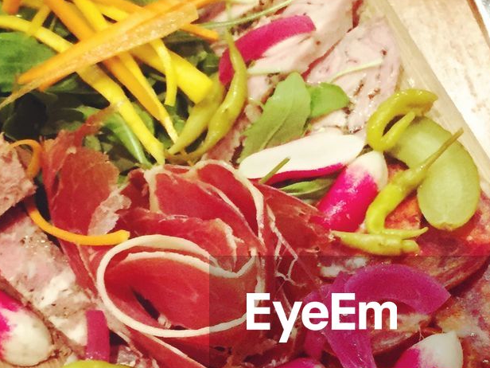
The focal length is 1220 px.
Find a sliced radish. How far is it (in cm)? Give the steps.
Pixel: (305, 157)
Edges: (240, 170), (364, 143)
Size in pixels = √((364 - 240)² + (170 - 143)²) = 127 px
Physical size ≈ 4.1 cm
Depth = focal length × physical size / size in pixels = 1220 × 4.1 / 127 = 39.4 cm
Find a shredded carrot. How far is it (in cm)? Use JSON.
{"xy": [133, 29], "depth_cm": 38.5}
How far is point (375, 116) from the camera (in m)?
0.39
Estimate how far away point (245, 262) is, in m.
0.37
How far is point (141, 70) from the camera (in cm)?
39.7
